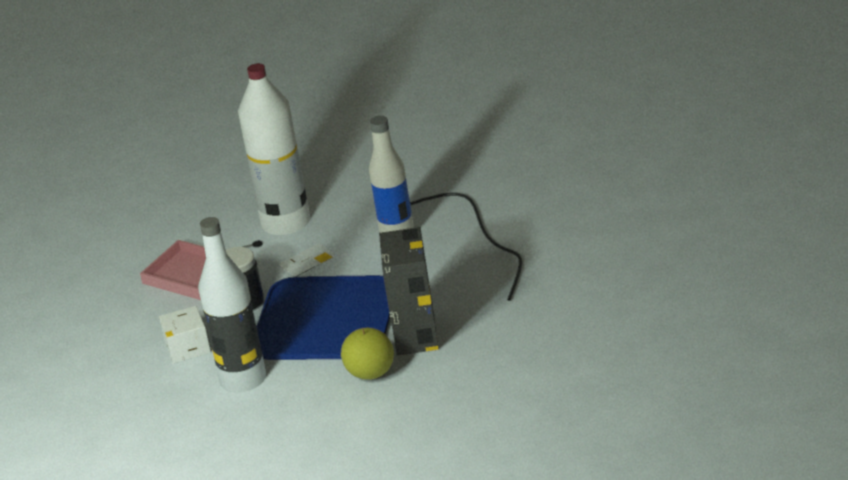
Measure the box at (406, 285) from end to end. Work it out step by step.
Real size ≈ 19.7 cm
Endpoints: (398, 230), (417, 352)
Size in pixels = sqrt((417 - 398)^2 + (352 - 230)^2) = 123 px
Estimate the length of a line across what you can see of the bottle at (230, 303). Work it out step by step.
Real size ≈ 7.4 cm
Endpoints: (203, 309), (250, 299)
Size in pixels = sqrt((250 - 203)^2 + (309 - 299)^2) = 48 px
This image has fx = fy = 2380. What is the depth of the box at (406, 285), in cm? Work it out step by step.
Depth = focal length * real size / size in pixels = 2380 * 19.7 / 123 = 381.2 cm
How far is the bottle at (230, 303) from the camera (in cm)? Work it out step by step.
Depth = focal length * real size / size in pixels = 2380 * 7.4 / 48 = 366.9 cm
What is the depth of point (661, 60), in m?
4.456
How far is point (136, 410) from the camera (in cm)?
376.7
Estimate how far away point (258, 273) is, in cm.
393.6
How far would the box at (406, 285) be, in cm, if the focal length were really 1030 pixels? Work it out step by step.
Depth = focal length * real size / size in pixels = 1030 * 19.7 / 123 = 165.0 cm
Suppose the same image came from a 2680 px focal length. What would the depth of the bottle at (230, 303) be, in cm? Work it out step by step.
Depth = focal length * real size / size in pixels = 2680 * 7.4 / 48 = 413.2 cm
